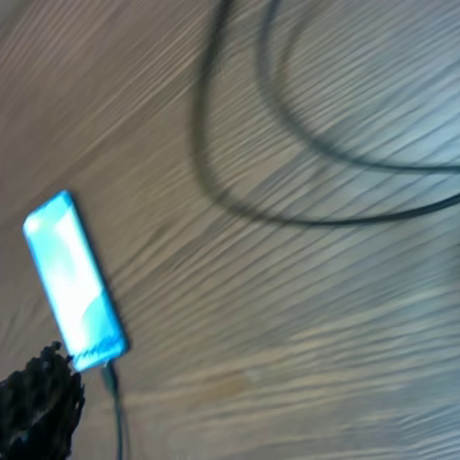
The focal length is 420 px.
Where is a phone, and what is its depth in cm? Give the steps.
Position in the image: (87, 321)
Edges: (43, 205), (103, 362)
Apparent span = √((103 − 43)² + (362 − 205)²) = 168 px
Actual span ≈ 15.8 cm
Depth = focal length × actual span ÷ apparent span = 420 × 15.8 ÷ 168 = 39.5 cm
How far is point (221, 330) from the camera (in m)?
0.33
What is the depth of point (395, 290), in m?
0.27
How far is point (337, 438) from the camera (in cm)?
29.3
